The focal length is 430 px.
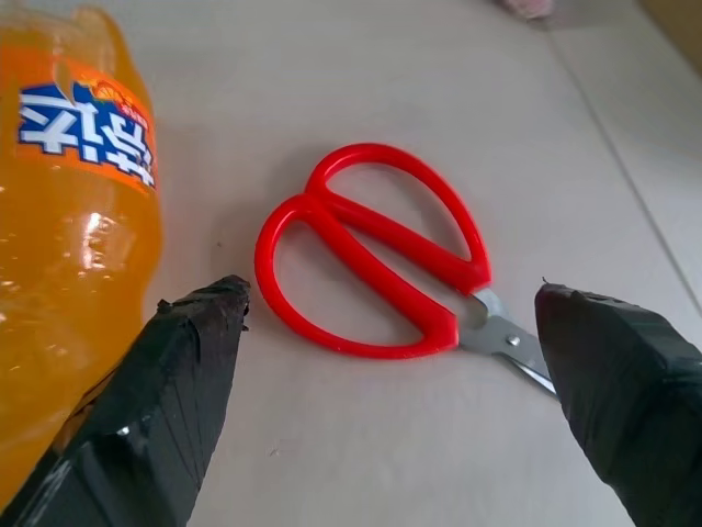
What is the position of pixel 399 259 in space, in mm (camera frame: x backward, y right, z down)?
(-171, 22, -1)

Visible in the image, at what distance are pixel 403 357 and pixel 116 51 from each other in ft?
0.446

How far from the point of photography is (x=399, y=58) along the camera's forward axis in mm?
220

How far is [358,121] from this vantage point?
0.646 ft

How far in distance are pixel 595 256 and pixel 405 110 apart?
10.9cm

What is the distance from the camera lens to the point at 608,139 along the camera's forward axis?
0.226m

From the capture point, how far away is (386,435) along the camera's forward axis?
143 millimetres

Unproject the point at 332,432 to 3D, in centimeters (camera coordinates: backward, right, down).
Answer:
(-14.0, -0.4, 5.5)

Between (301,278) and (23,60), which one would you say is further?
(301,278)

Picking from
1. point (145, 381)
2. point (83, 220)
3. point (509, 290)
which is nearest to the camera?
point (145, 381)

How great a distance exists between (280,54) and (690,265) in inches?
8.61

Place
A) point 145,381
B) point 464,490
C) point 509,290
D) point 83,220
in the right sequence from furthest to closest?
point 509,290 > point 464,490 > point 83,220 > point 145,381

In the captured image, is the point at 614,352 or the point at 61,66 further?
the point at 61,66

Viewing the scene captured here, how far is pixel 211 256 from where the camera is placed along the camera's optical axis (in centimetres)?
15.7

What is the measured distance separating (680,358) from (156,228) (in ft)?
0.409

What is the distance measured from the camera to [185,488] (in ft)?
0.219

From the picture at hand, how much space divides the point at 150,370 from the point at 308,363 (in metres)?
0.090

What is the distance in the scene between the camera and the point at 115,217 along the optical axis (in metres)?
0.110

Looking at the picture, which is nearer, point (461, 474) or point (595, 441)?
point (595, 441)

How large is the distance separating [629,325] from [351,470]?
98 millimetres

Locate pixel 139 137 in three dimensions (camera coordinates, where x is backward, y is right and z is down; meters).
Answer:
(-0.127, -0.061, -0.037)

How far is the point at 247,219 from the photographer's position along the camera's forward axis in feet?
0.545

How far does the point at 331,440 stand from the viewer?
0.139 metres
